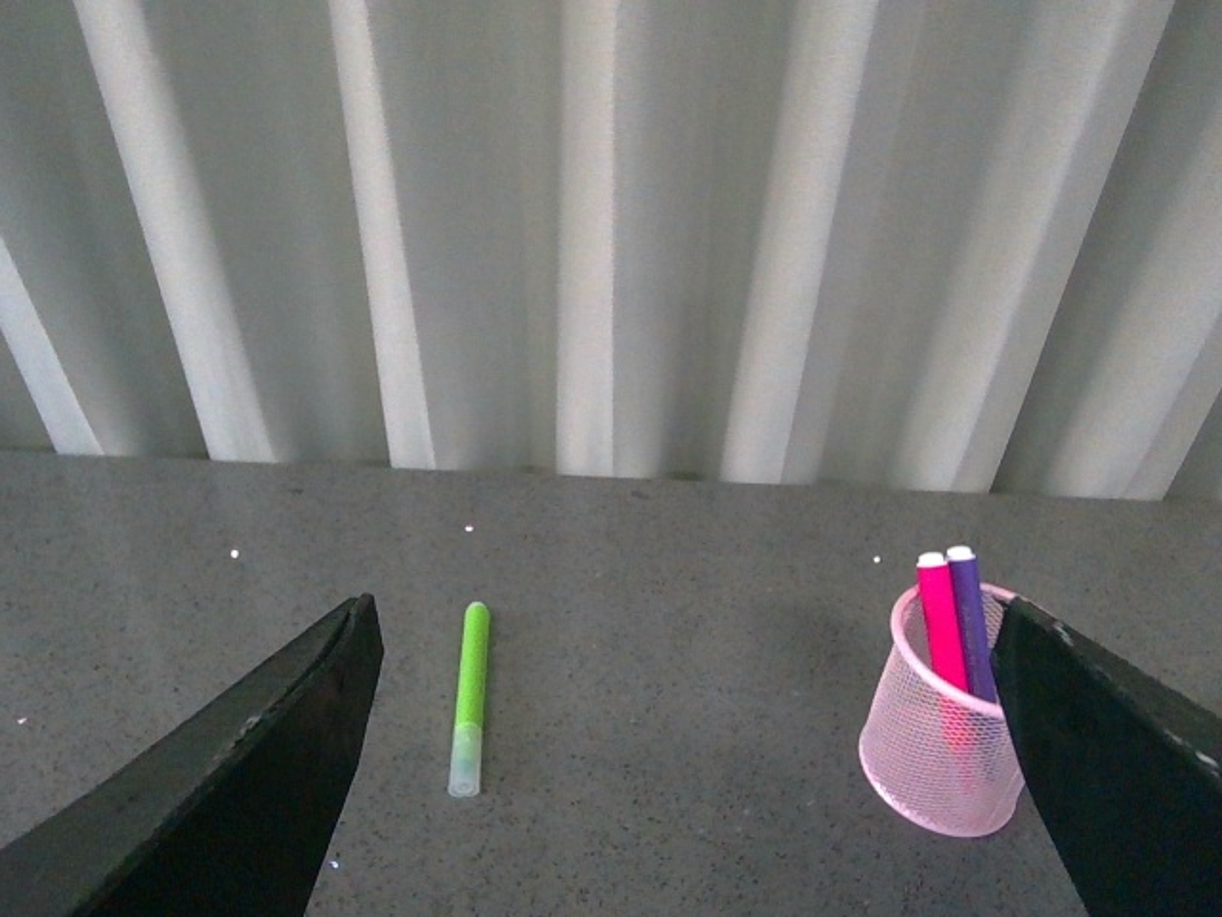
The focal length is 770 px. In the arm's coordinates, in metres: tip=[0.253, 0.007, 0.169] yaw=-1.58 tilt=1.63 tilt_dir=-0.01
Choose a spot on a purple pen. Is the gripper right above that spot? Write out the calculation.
Purple pen: at (965, 574)
Spot straight below the gripper: below the picture
Error right in the picture: about 0.168 m
Error up in the picture: about 0.226 m
Picture right, in the arm's axes = (cos(yaw), sin(yaw)) = (cos(-1.58), sin(-1.58)) = (-0.009, -1.000)
Picture up, in the arm's axes = (-sin(yaw), cos(yaw)) = (1.000, -0.009)
Move = error right * picture right + error up * picture up = 0.168 * (-0.009, -1.000) + 0.226 * (1.000, -0.009) = (0.224, -0.170) m
Target = tip + move = (0.253, 0.007) + (0.224, -0.170) = (0.477, -0.163) m
Distance to move = sqrt(0.224^2 + (-0.170)^2) = 0.281 m
Lined up (within 0.02 m)? 0.281 >= 0.02, so no
